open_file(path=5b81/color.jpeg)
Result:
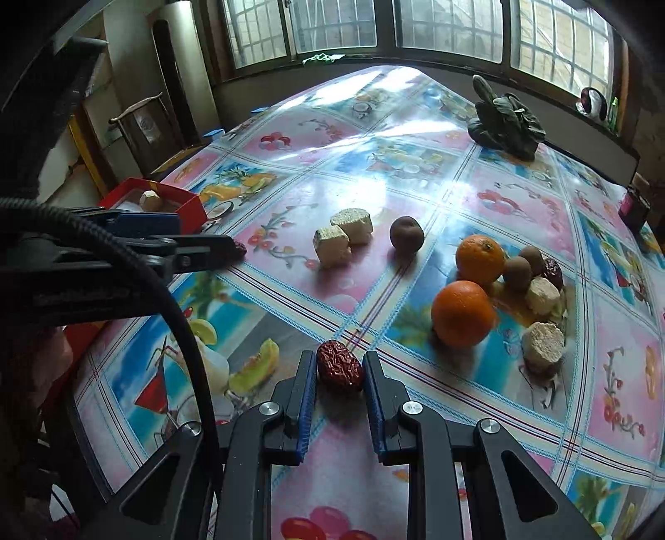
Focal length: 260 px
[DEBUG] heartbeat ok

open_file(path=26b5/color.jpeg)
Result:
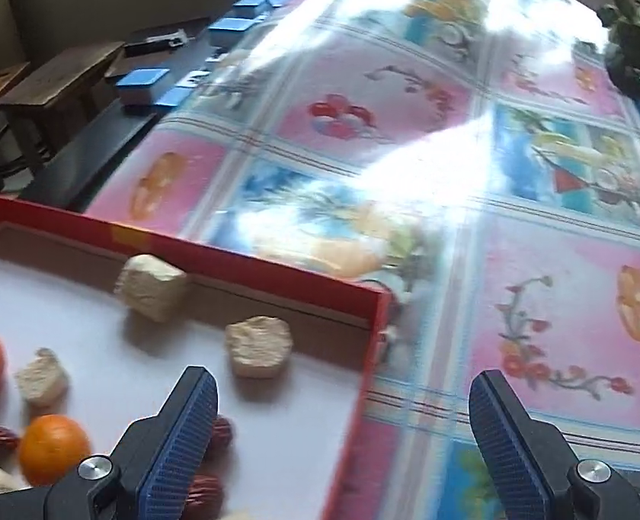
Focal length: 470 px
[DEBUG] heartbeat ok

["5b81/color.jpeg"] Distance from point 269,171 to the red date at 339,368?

About 25.7 centimetres, straight-line.

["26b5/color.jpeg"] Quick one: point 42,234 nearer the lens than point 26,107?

yes

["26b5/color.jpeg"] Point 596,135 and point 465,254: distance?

My estimate is 19.4 centimetres.

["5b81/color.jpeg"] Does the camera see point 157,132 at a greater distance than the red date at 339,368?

yes

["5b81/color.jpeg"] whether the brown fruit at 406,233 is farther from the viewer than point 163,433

yes

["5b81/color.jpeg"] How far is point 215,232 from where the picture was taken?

Point 215,232 sits about 21.0 centimetres away.

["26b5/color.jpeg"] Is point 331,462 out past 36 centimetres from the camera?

no

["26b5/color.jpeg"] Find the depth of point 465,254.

25.2 centimetres from the camera.

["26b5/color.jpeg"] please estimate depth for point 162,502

Its depth is about 7.8 centimetres.

